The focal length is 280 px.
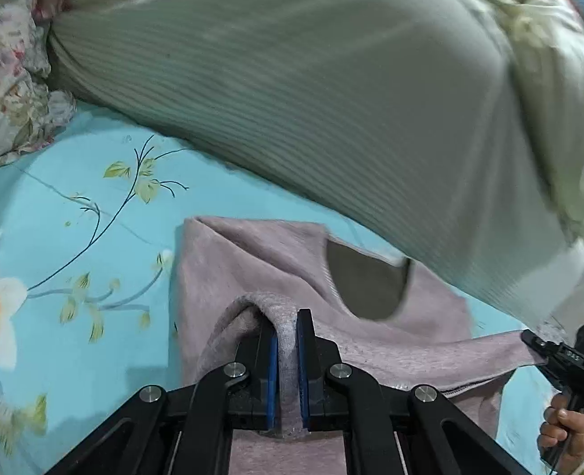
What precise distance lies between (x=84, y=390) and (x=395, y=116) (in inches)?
16.28

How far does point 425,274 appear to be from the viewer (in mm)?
398

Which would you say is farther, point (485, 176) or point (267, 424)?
point (485, 176)

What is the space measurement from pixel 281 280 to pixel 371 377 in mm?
184

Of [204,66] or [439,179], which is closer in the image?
[204,66]

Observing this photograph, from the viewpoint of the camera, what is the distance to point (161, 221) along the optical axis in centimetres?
23.9

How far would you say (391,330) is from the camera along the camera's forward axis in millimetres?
309

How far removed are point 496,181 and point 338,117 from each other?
0.26m

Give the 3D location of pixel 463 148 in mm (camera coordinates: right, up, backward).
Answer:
(232, 121, -310)

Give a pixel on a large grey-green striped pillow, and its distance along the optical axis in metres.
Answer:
(337, 78), 0.271 metres

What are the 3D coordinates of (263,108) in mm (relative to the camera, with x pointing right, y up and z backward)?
(-32, 145, -285)

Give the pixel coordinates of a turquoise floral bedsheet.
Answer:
(46,221)

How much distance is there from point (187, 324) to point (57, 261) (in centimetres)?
13.0

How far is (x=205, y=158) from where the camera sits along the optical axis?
0.30 meters

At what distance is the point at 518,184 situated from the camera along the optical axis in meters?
0.32

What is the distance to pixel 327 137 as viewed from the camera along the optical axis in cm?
31.4

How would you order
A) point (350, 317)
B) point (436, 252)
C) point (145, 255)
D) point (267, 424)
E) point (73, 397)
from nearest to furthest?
point (267, 424)
point (73, 397)
point (145, 255)
point (350, 317)
point (436, 252)

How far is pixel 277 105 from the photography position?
286 millimetres

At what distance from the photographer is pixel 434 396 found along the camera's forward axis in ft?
0.21
